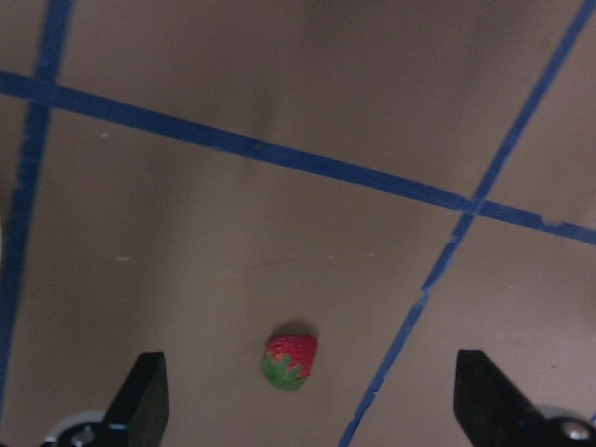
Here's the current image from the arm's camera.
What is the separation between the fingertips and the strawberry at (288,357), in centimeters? Approximately 14.9 cm
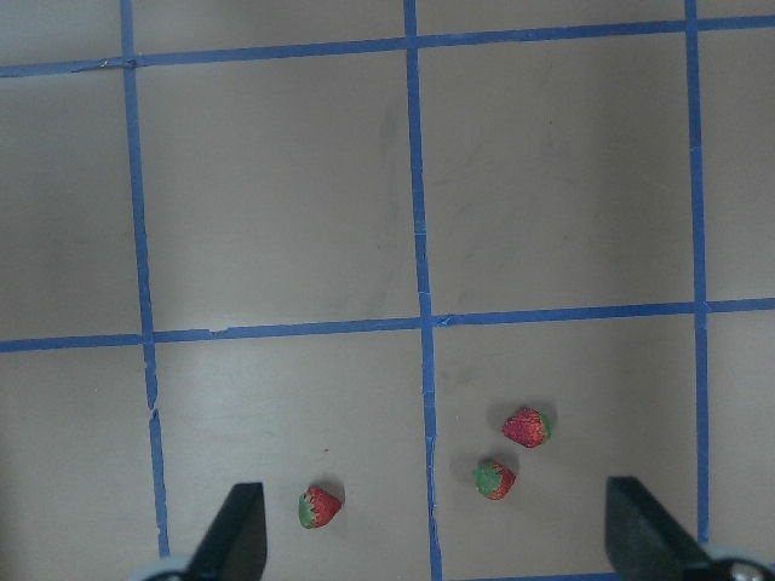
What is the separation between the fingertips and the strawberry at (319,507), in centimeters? Approximately 34.5 cm
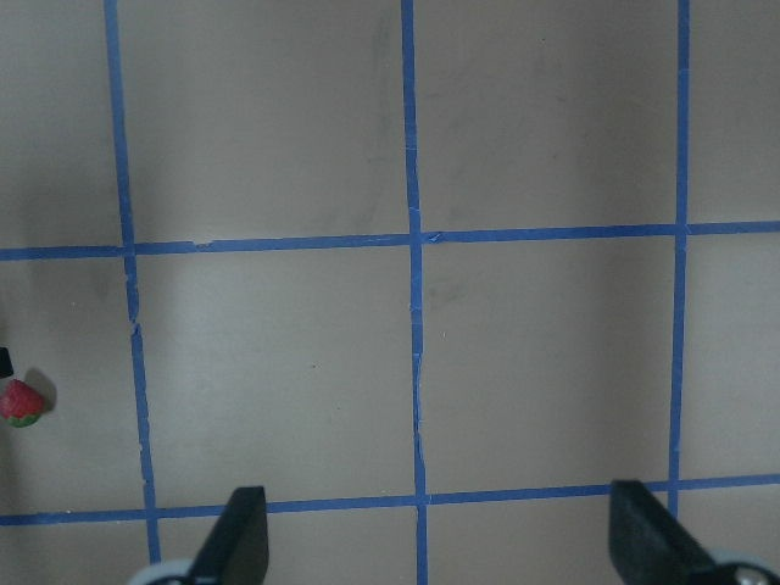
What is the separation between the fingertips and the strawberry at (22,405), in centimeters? Approximately 44.9 cm
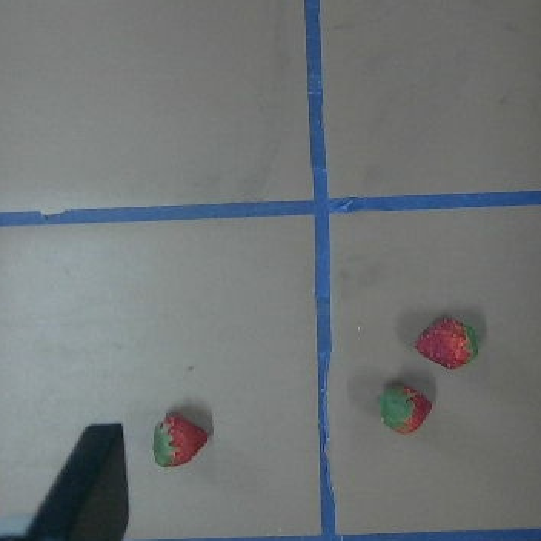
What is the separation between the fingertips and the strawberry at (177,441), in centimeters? Approximately 33.8 cm
